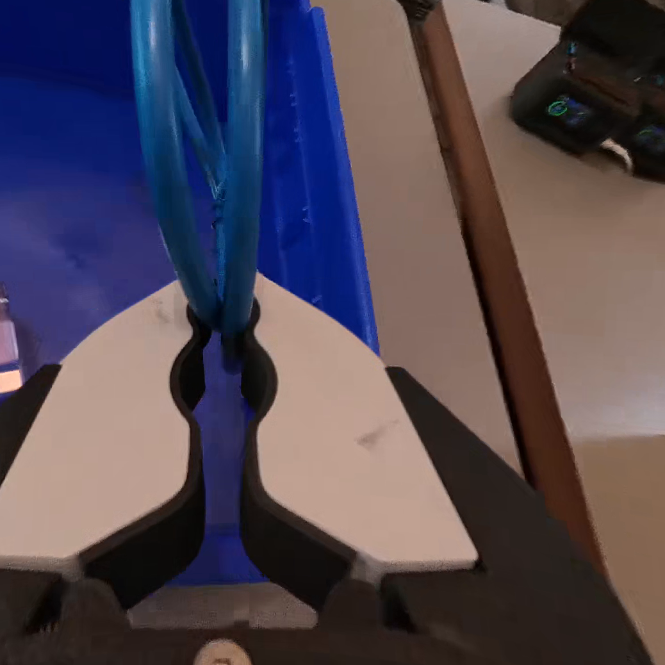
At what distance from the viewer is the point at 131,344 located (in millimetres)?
94

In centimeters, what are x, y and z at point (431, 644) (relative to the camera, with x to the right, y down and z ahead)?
(0.9, 3.1, 5.7)

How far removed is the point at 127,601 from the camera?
70mm

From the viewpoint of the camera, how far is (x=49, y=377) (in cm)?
8.3

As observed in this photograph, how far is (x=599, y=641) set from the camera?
0.214 ft

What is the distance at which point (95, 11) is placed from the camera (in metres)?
0.256

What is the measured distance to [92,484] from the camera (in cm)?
6.8

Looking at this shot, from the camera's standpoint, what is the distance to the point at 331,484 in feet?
0.249

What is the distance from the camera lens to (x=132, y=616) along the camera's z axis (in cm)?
21.0

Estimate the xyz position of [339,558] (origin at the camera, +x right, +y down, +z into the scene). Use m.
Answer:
(0.000, 0.028, 0.068)

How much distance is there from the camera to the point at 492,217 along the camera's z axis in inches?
16.15
